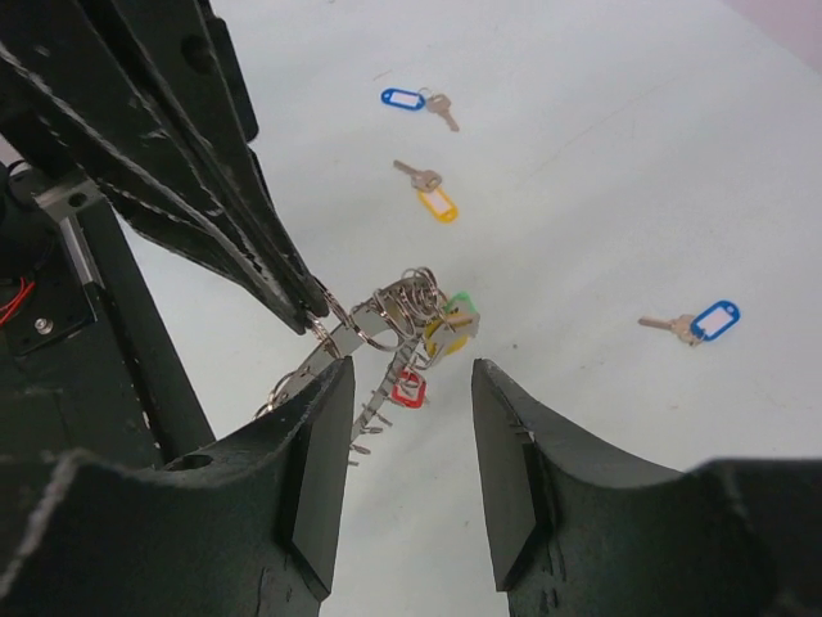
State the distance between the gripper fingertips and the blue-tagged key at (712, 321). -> approximately 36.9 centimetres
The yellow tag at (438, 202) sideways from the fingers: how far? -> 2.2 centimetres right
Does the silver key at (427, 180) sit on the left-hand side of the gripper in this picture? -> no
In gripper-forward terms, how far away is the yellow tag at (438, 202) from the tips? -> approximately 30.2 centimetres
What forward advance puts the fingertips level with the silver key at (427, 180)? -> approximately 32.6 centimetres
